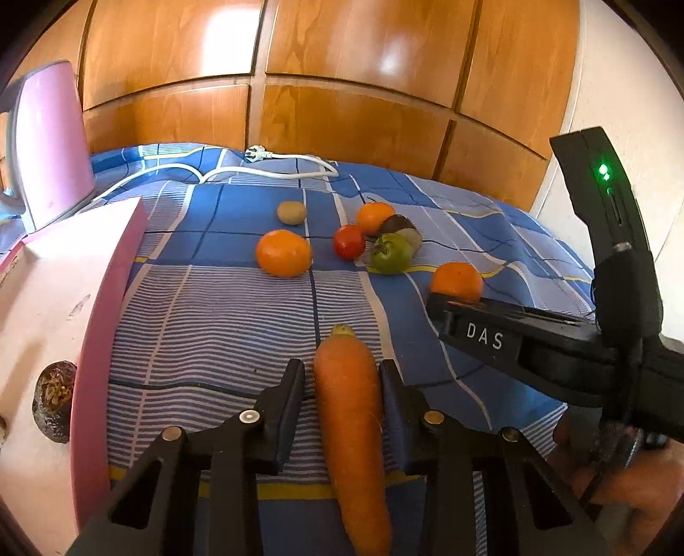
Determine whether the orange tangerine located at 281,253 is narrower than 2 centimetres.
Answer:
No.
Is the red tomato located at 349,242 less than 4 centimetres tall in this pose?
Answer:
Yes.
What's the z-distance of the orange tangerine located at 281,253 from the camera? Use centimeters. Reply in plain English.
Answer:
Estimated at 17.2 centimetres.
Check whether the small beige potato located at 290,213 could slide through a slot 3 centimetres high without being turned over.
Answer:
Yes.
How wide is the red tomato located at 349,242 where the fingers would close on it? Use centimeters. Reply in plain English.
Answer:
2.5 centimetres wide.
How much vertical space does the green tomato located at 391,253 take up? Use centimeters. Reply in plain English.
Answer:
I'd say 2.6 centimetres.
